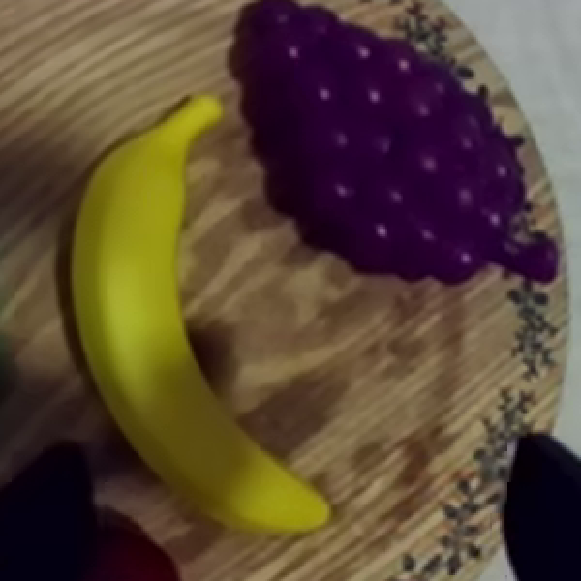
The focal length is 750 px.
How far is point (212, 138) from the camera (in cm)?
27.1
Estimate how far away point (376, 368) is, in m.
0.29
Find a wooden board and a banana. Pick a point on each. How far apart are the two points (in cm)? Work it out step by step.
Wooden board: pixel (388, 376), depth ≈ 29.6 cm
Banana: pixel (188, 440), depth ≈ 24.4 cm
Gap in the image plane ≈ 7.4 cm
Depth gap = 29.6 - 24.4 = 5.2 cm
Straight-line distance = sqrt(gap in the image plane^2 + depth gap^2) = sqrt(7.4^2 + 5.2^2) = 9.0 cm
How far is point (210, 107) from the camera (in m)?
0.26
